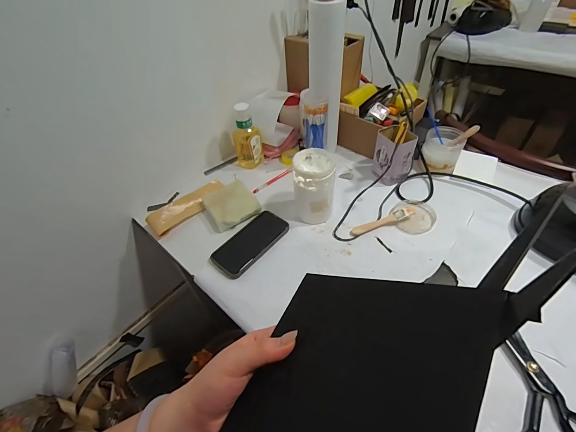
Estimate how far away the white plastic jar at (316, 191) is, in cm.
60.5
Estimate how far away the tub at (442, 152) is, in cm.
69.9
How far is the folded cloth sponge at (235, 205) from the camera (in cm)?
66.2
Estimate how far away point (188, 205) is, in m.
0.66
